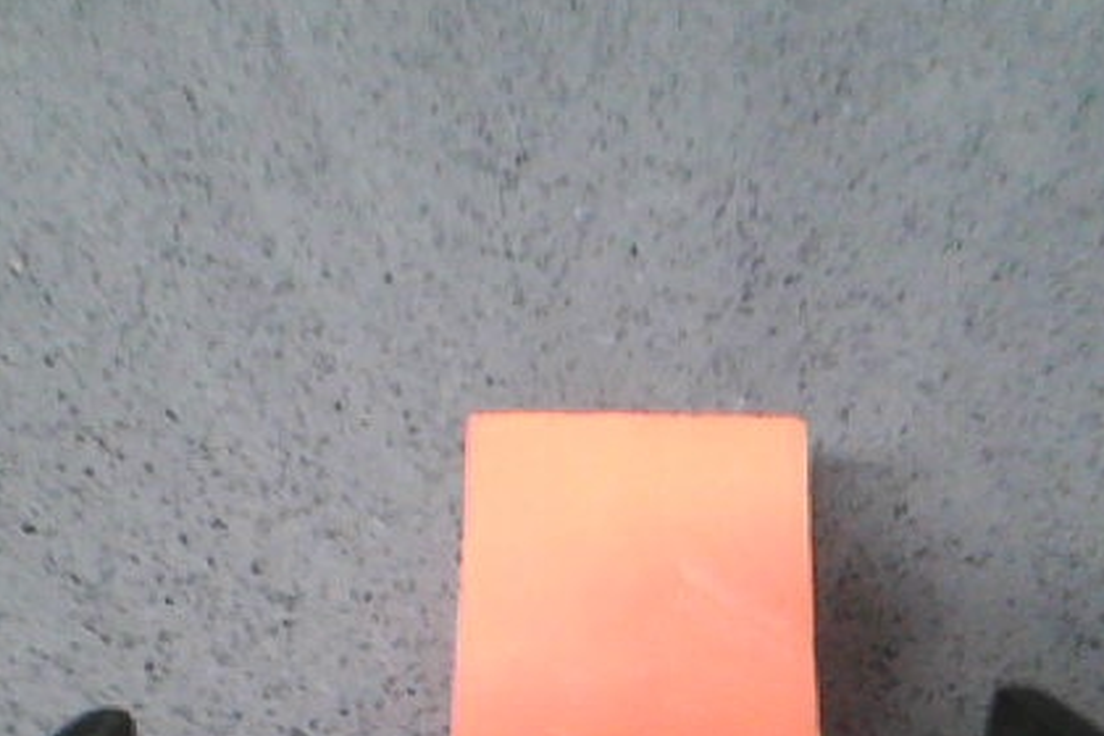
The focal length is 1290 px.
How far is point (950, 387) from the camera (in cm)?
29.5
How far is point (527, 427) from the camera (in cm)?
22.6
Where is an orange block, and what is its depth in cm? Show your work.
Pixel: (637, 605)
Opposite edges: (460, 616), (812, 623)
Size in pixels = sqrt((812 - 460)**2 + (623 - 616)**2) = 352 px
Actual size ~ 5.7 cm
Distance from the camera = focal length * actual size / size in pixels = 1290 * 5.7 / 352 = 20.9 cm
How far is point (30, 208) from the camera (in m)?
0.32
